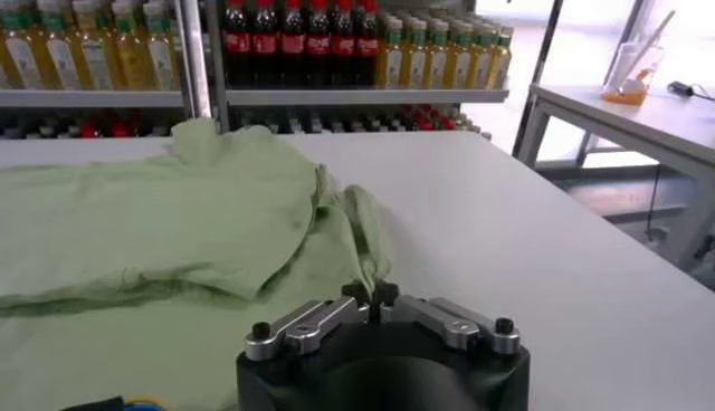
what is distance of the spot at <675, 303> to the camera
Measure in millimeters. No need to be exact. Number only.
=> 307
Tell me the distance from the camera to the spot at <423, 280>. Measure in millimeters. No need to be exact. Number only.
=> 310
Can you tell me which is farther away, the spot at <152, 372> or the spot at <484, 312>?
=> spot at <484, 312>
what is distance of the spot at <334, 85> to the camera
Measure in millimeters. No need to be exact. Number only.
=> 1078
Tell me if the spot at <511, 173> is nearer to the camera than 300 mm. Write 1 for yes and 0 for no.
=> 0
